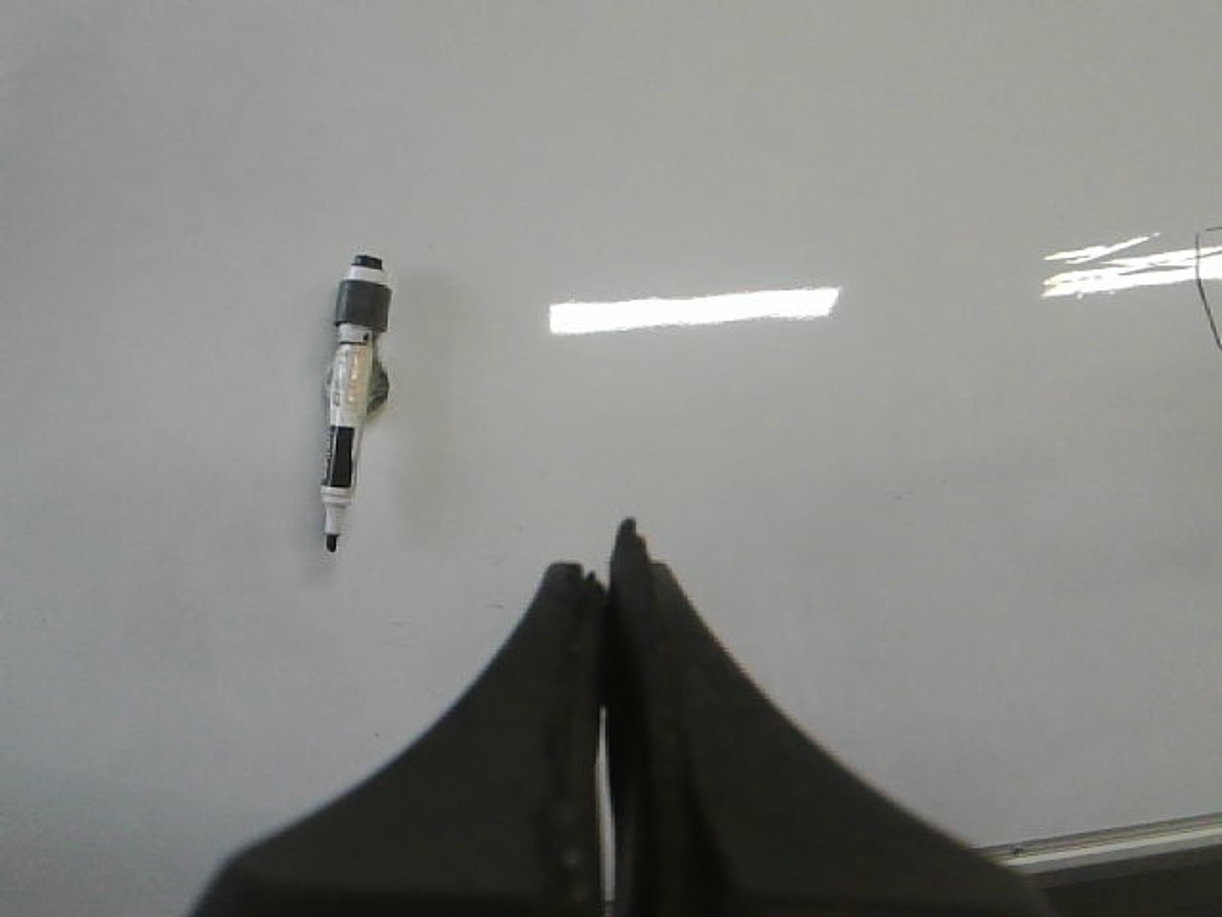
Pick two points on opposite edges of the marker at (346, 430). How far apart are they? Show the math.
Real span: about 13.8 cm
Opposite edges: (332, 551), (368, 257)
Span in pixels = sqrt((368 - 332)^2 + (551 - 257)^2) = 296 px
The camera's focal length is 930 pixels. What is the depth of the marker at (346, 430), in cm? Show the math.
Distance from the camera = focal length * real span / span in pixels = 930 * 13.8 / 296 = 43.4 cm
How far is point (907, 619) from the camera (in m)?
0.491
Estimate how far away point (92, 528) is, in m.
0.447
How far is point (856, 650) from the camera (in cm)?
48.9
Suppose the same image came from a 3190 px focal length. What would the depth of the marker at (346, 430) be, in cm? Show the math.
Distance from the camera = focal length * real span / span in pixels = 3190 * 13.8 / 296 = 148.7 cm
